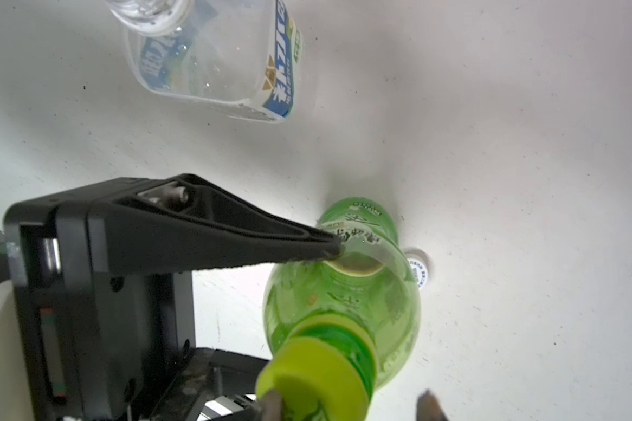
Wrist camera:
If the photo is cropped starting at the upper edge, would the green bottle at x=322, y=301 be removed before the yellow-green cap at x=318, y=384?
yes

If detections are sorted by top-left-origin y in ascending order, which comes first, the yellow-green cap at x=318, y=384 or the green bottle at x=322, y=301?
the green bottle

